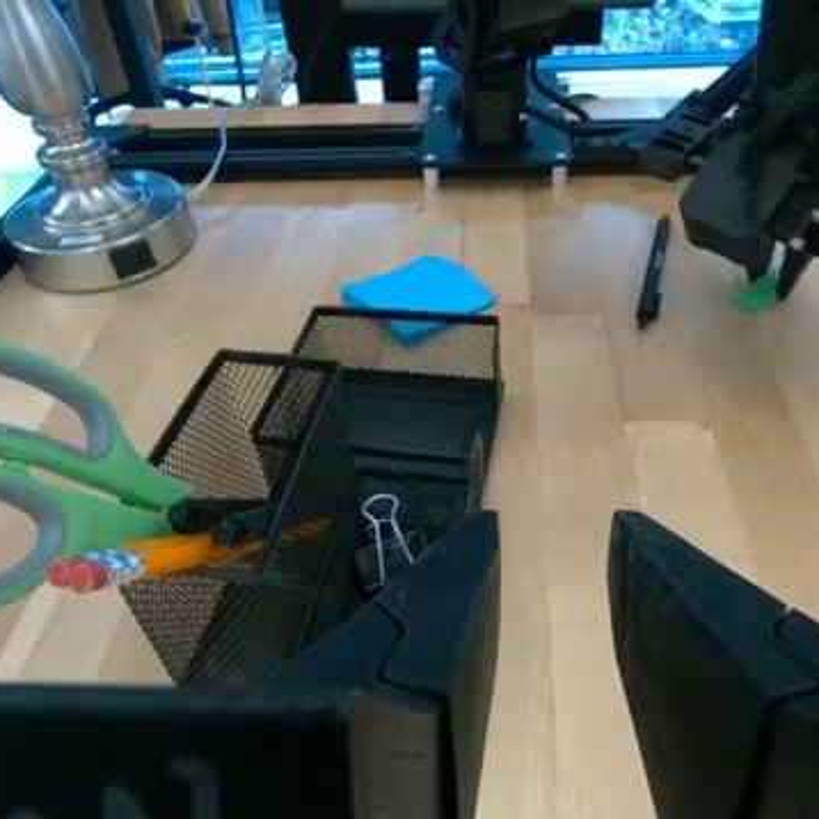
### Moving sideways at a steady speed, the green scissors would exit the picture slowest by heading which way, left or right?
right

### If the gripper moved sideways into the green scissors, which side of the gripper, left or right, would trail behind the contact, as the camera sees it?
right

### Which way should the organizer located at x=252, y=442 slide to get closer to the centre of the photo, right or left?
right

